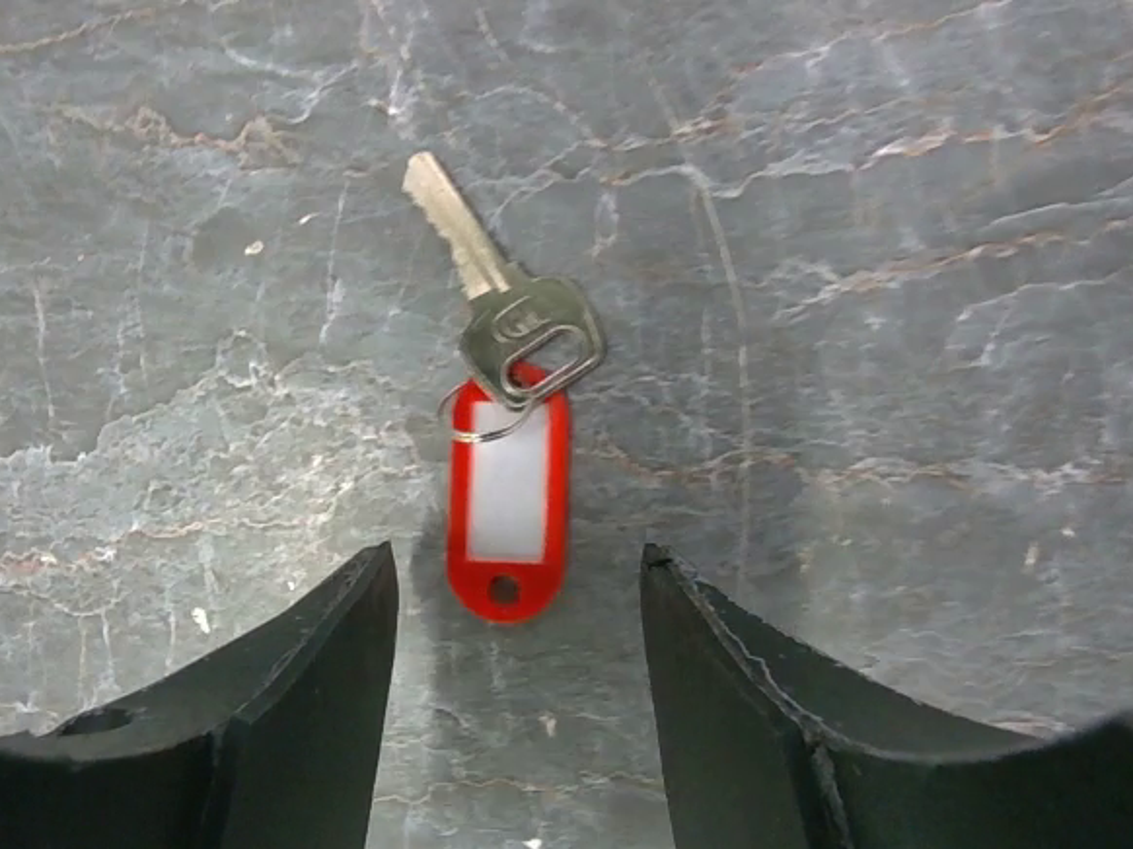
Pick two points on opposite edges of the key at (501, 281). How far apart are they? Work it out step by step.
Physical span: about 4.7 cm
Opposite edges: (448, 175), (557, 392)
Span in the image = sqrt((557 - 448)^2 + (392 - 175)^2) = 243 px
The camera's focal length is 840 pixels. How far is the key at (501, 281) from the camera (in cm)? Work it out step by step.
Distance from the camera = focal length * physical span / span in the image = 840 * 4.7 / 243 = 16.2 cm
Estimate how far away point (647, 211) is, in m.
0.156
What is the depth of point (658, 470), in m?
0.157
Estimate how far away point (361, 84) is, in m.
0.162
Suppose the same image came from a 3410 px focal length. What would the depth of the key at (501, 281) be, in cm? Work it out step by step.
Distance from the camera = focal length * physical span / span in the image = 3410 * 4.7 / 243 = 66.0 cm
